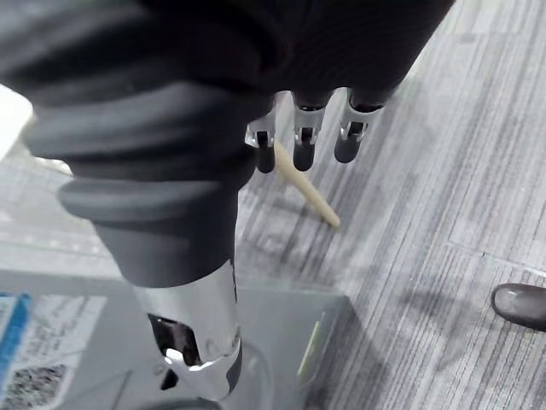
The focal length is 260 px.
Looking through the camera, the beige chair leg at (307, 192) is about 0.45 m away.
The beige chair leg at (307, 192) and the point at (488, 325) sit about 0.39 m from each other.
The depth of the point at (479, 342) is 0.44 m.
Compared with the point at (92, 261), the point at (337, 261) is farther from the lens by 0.41 m.
The depth gap between the point at (60, 248) and the farther point at (488, 325) is 0.27 m.
The estimated depth of the point at (366, 349) from the camera is 0.52 m.
The range from the camera to the point at (161, 41) is 0.04 m.
